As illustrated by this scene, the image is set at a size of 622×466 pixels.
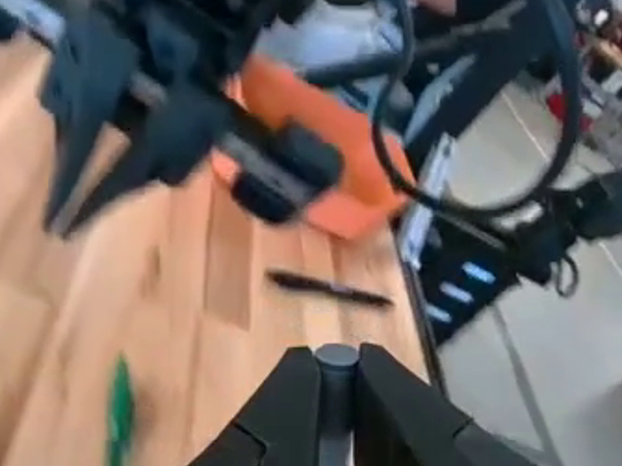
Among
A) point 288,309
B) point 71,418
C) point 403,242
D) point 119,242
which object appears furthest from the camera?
point 403,242

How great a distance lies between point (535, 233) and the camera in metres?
0.827

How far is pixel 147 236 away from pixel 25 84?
0.595ft

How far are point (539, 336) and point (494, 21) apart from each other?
238.9 cm

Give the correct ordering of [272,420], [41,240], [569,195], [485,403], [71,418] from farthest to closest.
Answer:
[485,403] > [569,195] > [41,240] > [71,418] > [272,420]

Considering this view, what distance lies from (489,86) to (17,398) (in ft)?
1.831

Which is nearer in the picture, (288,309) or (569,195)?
(288,309)

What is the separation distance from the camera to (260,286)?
493 millimetres

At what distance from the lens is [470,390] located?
214.9 cm

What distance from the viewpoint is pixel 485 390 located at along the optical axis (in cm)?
220.5

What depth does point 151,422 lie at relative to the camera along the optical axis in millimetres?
340

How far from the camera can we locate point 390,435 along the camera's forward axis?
7.4 centimetres

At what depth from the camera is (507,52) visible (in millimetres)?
649

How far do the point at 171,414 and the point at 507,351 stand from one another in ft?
7.775

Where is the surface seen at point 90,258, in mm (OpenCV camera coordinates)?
(-152, 18, 406)

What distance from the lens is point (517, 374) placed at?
2.421 meters

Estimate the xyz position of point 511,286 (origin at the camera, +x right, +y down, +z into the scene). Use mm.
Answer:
(271, 74, 826)

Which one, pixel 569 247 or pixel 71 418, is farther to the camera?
pixel 569 247

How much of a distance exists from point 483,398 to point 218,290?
1.915 meters

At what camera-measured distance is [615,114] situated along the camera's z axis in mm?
5018

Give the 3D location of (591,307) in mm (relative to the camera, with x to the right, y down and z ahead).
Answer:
(1558, 418, 3394)

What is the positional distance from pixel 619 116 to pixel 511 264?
190.29 inches

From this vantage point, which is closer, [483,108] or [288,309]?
[288,309]
